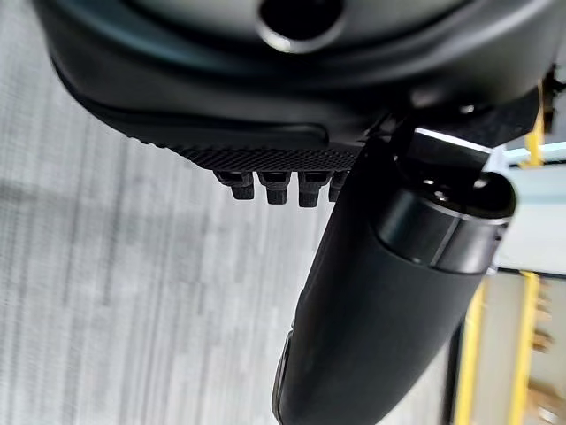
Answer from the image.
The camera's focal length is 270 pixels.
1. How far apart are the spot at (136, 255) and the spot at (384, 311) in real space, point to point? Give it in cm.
About 67cm
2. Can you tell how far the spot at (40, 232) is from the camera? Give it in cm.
About 48cm
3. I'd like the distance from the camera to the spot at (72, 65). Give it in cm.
About 5cm
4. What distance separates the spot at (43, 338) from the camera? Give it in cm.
About 50cm
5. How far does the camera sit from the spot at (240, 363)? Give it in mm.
About 865mm
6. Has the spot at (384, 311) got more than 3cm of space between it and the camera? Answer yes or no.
Yes
